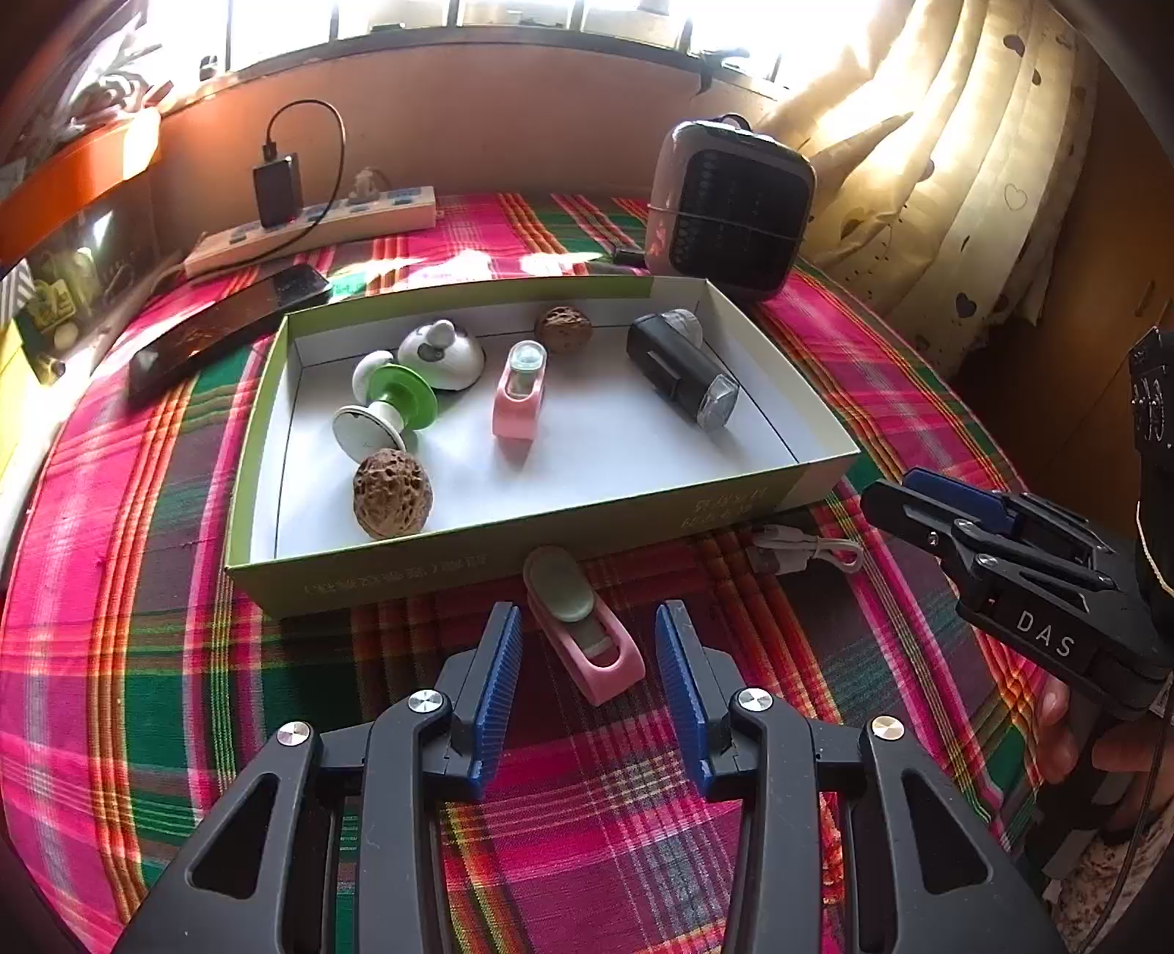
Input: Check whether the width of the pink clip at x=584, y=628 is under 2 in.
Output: Yes
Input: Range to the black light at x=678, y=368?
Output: 8.0 in
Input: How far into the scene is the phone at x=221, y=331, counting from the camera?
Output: 7.9 in
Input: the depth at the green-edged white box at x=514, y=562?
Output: 5.6 in
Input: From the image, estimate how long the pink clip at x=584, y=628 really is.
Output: 1.9 in
